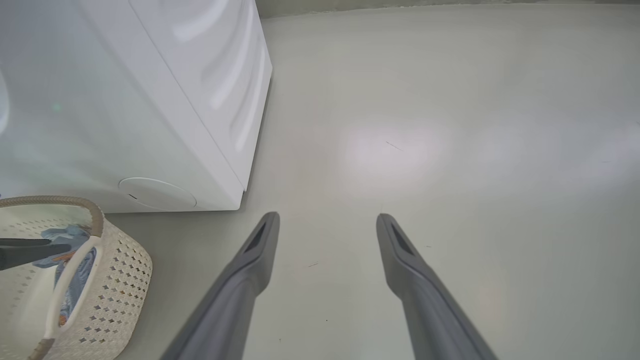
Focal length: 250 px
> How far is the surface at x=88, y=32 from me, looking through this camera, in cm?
17cm
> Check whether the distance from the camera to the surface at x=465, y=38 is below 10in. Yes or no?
No
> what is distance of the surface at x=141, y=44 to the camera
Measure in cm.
21cm
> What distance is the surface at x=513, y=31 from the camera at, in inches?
26in
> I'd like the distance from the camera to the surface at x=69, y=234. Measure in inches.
14in
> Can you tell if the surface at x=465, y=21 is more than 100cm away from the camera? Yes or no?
No
